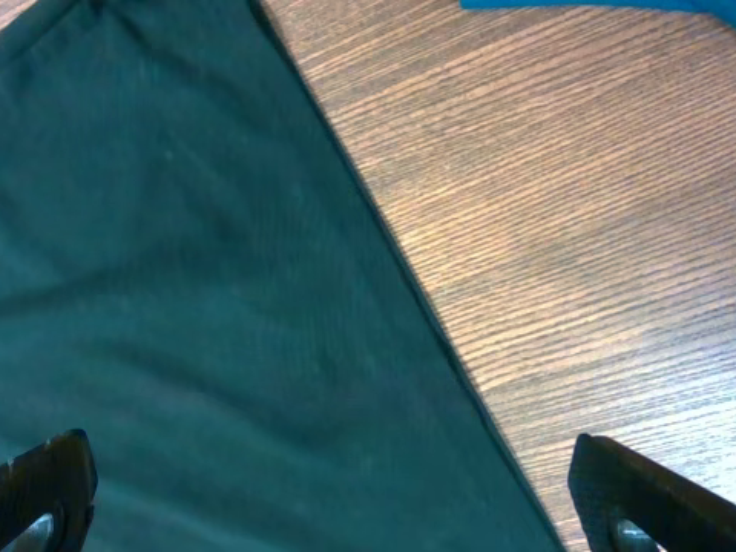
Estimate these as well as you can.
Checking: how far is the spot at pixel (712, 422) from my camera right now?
The spot at pixel (712, 422) sits about 0.211 metres away.

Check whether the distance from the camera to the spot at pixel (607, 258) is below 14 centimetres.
No

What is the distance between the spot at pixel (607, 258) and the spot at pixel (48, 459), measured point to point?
Close to 0.205 metres.

